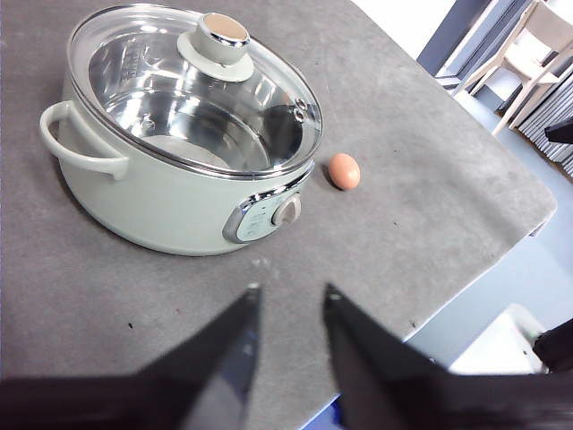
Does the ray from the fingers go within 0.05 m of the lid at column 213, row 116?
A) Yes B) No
B
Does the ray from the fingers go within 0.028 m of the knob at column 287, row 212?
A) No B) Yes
A
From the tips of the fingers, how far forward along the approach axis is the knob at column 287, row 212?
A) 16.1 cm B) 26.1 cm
B
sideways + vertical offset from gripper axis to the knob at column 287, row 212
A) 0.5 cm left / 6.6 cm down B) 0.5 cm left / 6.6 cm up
A
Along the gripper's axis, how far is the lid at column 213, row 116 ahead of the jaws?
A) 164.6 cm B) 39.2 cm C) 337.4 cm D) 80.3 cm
B
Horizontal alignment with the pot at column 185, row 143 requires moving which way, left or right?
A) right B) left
B
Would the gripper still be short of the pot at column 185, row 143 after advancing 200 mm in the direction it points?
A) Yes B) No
A
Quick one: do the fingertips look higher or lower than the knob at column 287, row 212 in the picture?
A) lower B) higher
A
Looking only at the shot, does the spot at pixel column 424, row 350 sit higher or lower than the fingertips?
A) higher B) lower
B
